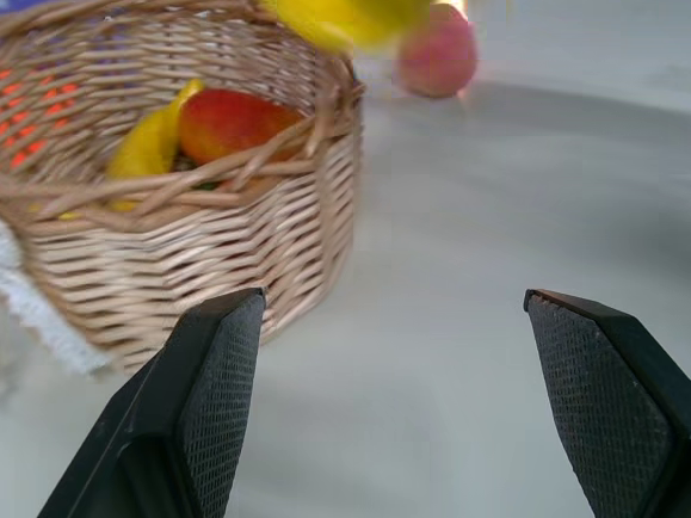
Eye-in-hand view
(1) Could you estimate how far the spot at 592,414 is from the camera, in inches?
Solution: roughly 3.0 in
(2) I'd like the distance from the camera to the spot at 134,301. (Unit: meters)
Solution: roughly 0.177 m
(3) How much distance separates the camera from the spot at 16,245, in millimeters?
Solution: roughly 153 mm
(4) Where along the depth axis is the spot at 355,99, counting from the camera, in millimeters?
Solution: roughly 206 mm
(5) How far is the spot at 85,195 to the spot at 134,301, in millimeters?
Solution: roughly 46 mm
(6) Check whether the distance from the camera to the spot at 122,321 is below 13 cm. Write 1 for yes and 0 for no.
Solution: 0
